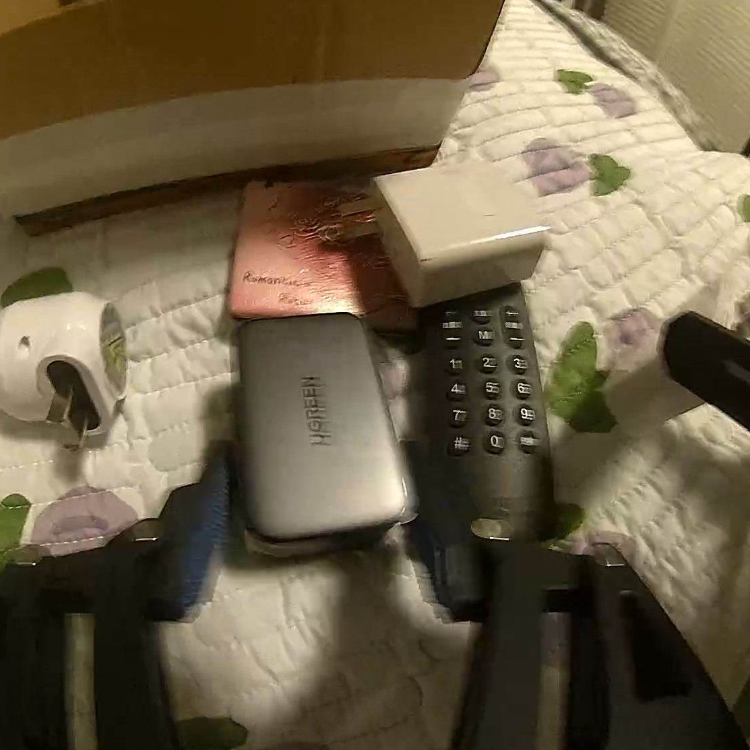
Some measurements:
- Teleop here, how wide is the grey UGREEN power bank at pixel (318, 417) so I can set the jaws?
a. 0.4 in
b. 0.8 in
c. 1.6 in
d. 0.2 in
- c
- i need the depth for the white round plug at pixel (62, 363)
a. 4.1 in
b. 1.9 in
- a
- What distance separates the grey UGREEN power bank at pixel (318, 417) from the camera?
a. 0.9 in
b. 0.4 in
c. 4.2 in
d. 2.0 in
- c
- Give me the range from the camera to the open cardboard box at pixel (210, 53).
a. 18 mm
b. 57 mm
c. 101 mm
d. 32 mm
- c
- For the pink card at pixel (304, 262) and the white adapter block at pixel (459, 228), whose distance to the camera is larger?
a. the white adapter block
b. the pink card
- b
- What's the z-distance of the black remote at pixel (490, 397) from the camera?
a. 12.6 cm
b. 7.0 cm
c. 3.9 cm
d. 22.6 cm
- a
